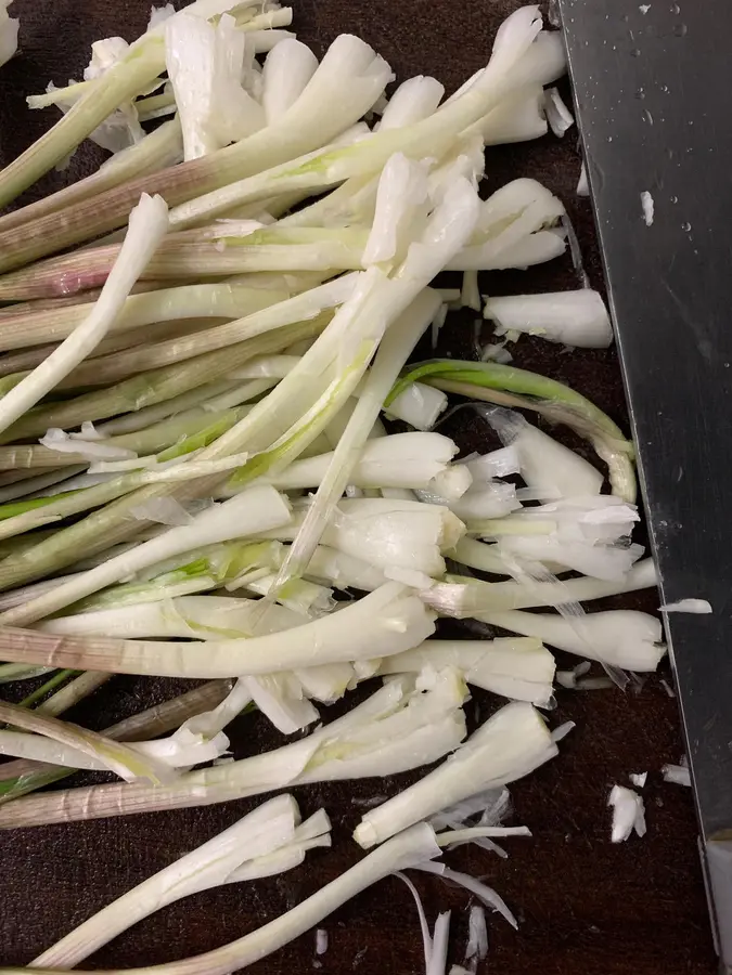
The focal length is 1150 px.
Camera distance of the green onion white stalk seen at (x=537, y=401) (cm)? about 33.4 centimeters
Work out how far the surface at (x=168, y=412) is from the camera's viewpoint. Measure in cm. about 33.1 centimeters
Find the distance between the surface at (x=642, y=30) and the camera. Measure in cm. about 33.6 centimeters
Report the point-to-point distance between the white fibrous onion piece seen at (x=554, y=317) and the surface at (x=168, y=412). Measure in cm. about 11.6 centimeters
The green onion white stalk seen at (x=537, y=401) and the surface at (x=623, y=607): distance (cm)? about 6.6 centimeters
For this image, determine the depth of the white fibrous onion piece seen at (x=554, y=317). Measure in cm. about 33.8 centimeters
